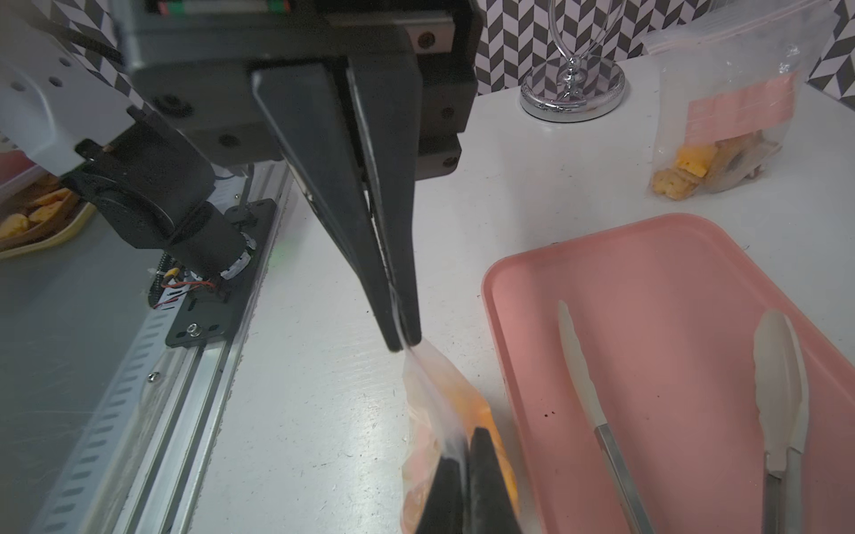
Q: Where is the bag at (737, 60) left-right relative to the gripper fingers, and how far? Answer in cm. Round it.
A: 26 centimeters to the right
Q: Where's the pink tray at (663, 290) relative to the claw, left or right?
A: right
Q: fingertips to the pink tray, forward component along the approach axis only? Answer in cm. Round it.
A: 16 centimeters
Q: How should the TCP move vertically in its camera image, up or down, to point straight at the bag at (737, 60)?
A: up
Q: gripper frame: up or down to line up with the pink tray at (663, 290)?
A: down
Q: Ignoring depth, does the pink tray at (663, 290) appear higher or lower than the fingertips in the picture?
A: higher
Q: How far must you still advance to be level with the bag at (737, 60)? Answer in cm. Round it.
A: 27 centimeters
